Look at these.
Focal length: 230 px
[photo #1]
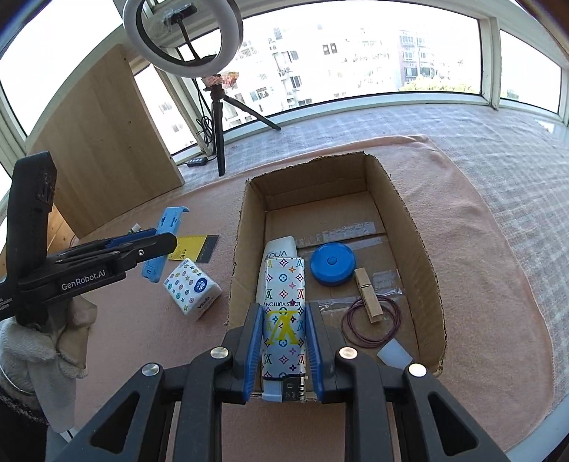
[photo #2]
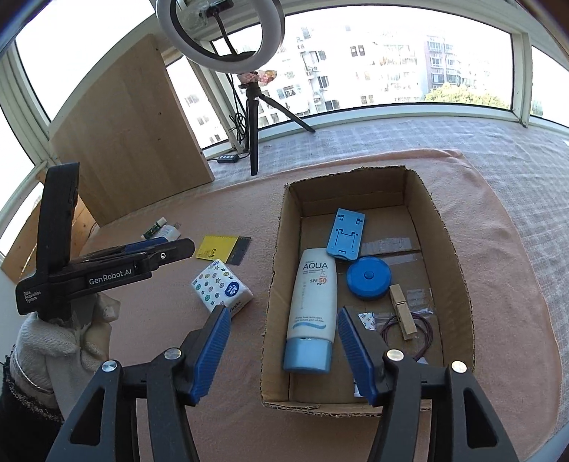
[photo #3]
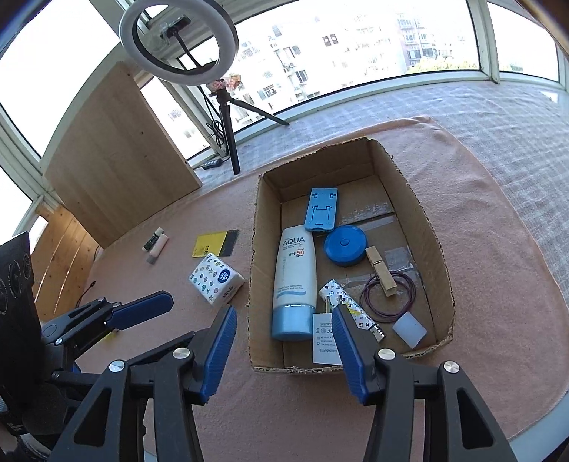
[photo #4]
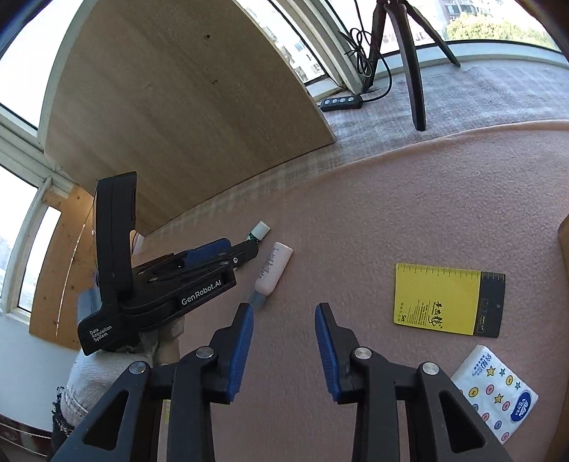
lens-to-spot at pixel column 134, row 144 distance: 310mm.
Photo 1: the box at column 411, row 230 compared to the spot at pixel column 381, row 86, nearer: The box at column 411, row 230.
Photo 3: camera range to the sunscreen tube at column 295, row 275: 233mm.
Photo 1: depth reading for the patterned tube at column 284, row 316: 112mm.
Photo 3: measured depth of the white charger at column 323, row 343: 179mm.
